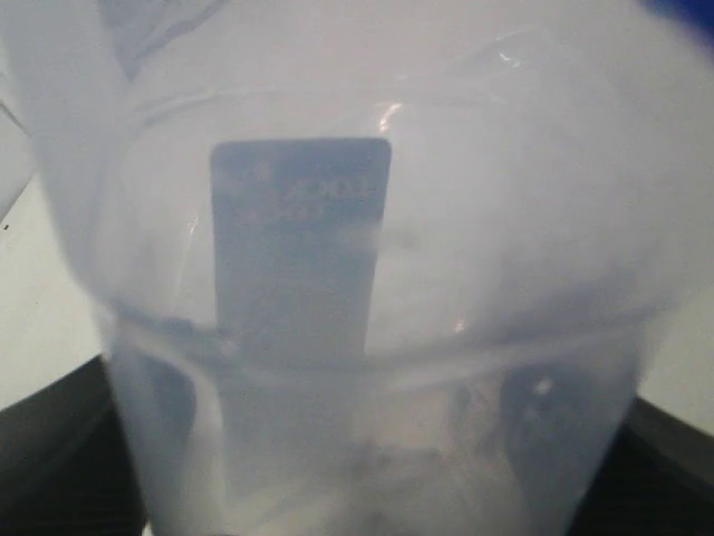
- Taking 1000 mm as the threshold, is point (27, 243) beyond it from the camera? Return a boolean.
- false
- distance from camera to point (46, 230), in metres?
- 0.469 m
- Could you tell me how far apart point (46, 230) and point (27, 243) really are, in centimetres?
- 1.8 cm
